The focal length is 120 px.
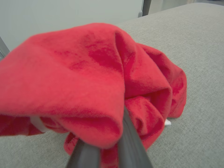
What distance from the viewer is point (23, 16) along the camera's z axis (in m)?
0.475

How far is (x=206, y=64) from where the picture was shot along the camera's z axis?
22.9cm

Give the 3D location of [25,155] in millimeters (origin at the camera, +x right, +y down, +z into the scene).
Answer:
(-107, 90, 131)

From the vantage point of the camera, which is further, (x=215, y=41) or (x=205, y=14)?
(x=205, y=14)

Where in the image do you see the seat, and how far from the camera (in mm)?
(212, 69), 219 mm

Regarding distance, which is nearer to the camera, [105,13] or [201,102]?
[201,102]

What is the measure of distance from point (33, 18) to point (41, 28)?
5.3 centimetres

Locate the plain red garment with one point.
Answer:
(86, 76)

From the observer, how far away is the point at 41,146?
5.39 inches

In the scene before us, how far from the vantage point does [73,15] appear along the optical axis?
2.020ft

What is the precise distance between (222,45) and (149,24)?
7.86 inches

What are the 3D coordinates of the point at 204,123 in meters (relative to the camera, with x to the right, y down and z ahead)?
(0.120, 0.052, 0.153)

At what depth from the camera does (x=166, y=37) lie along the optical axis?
30.3 cm

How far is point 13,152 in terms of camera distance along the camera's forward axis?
13.6 cm

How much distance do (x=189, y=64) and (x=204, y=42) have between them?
11.3 cm

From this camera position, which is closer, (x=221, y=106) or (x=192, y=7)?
(x=221, y=106)

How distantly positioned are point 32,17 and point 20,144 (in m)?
0.587

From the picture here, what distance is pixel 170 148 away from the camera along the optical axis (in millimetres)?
133

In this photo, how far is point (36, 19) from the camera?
1.682 feet
